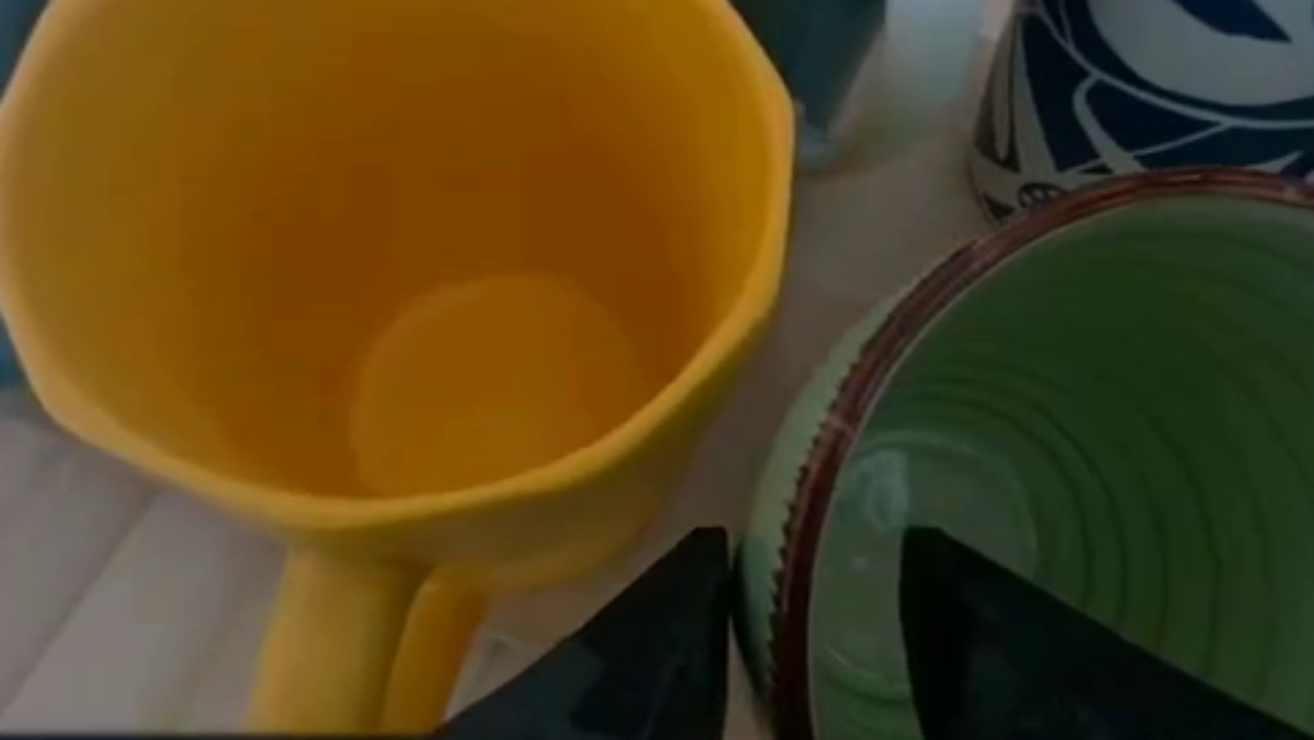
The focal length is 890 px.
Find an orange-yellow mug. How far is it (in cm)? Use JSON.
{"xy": [381, 181], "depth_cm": 15.7}
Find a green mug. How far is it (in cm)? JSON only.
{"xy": [1200, 391], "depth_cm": 12.2}
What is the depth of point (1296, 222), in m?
0.09
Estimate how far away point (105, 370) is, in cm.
9.8
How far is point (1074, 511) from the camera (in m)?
0.15
